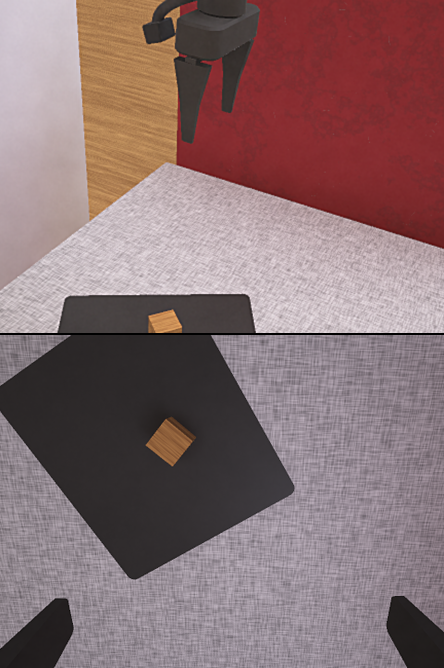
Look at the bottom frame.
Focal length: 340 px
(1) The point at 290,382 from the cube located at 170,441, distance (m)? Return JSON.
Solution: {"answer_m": 0.153}
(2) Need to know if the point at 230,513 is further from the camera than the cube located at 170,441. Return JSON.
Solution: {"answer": true}
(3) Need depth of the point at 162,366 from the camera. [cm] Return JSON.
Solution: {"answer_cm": 38.5}
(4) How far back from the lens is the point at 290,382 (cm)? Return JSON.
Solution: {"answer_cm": 38.6}
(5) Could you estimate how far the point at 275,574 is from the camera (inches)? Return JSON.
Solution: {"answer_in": 18.2}
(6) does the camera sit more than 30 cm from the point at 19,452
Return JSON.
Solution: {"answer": true}
